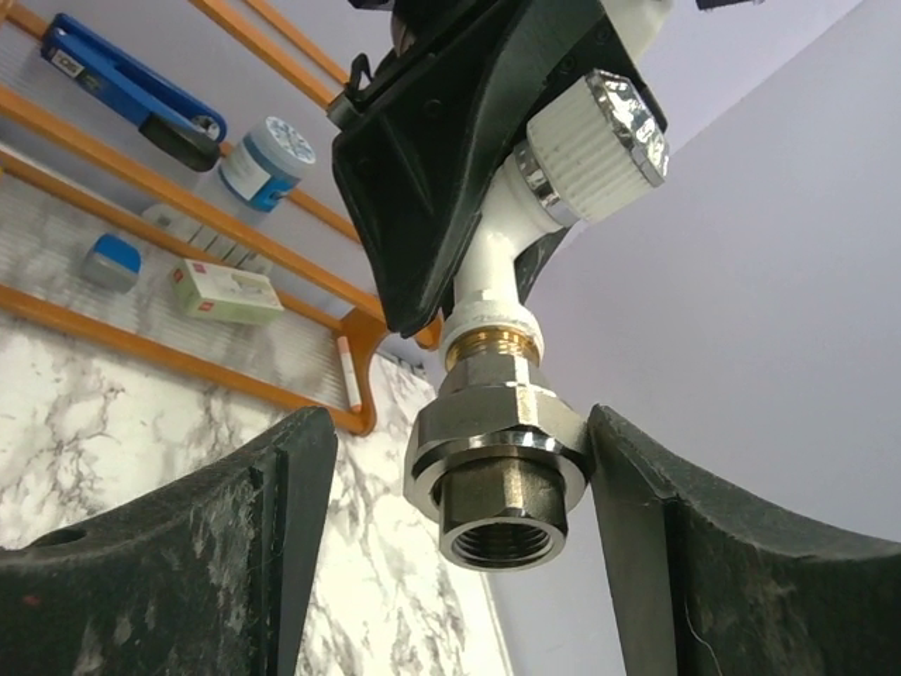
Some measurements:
> From the point of view of a person staring straight into this camera, is the blue stapler toward their right or left?
right
> If the blue stapler started tipping sideways toward the fitting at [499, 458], which side of the blue stapler, right or left as the camera sees it, would need a brace?
right
